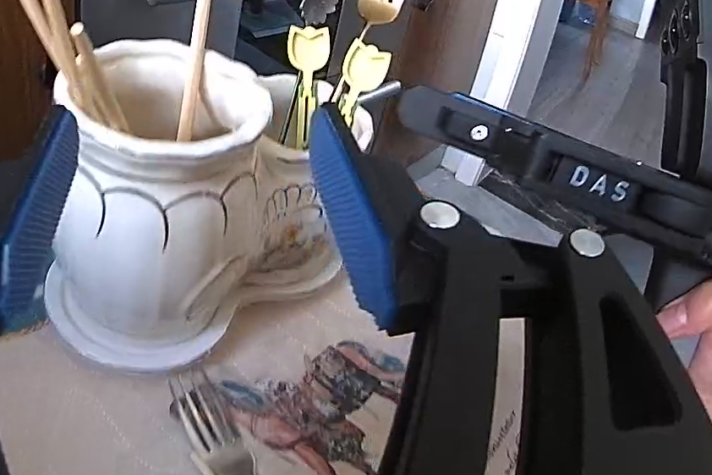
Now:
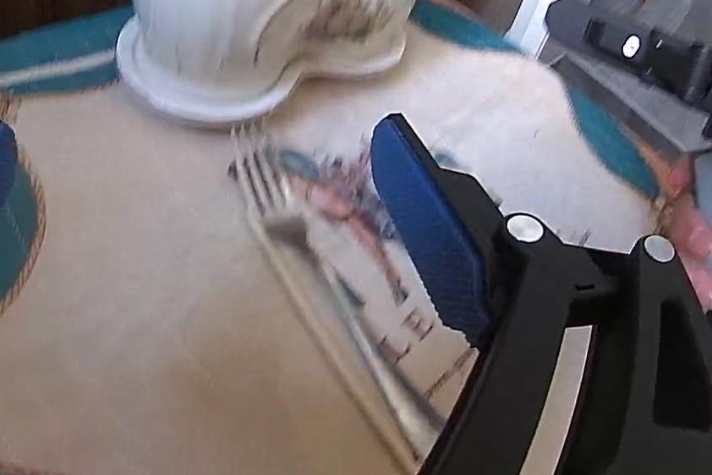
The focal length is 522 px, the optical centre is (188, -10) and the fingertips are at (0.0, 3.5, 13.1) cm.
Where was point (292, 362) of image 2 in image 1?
out of view
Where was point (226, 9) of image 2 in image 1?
[152, 290]
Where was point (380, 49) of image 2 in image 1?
[318, 270]
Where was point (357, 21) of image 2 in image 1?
[292, 256]
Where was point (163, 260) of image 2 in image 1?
out of view
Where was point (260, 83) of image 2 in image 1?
[195, 328]
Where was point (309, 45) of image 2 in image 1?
[246, 280]
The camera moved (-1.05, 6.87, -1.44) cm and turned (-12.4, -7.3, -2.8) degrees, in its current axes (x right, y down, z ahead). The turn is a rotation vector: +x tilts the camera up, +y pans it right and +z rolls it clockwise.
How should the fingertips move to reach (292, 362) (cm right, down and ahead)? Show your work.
In image 1: out of view, so can't triangulate
Estimated depth ≈ 15.9 cm
Right of the camera ≈ 4.0 cm
Down from the camera ≈ 14.2 cm
From the fingertips = (right, down, depth) − fingertips = (4.0, 14.2, 15.9) − (0.0, 3.5, 13.1) = (4.0, 10.7, 2.8) cm
Is that point where the fingertips would close? no
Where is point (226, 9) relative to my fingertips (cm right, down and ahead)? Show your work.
In image 1: (152, 290)
Lens distortion: too large to triangulate
Estimated depth ≈ 21.5 cm
Right of the camera = (x − centre x) × depth / focal length = (226 − 188) × 21.5 / 522 = 1.6 cm
Down from the camera = (y − centre y) × depth / focal length = (9 − (-10)) × 21.5 / 522 = 0.8 cm
From the fingertips = (right, down, depth) − fingertips = (1.6, 0.8, 21.5) − (0.0, 3.5, 13.1) = (1.6, -2.7, 8.4) cm
Is that point where the fingertips would close? no
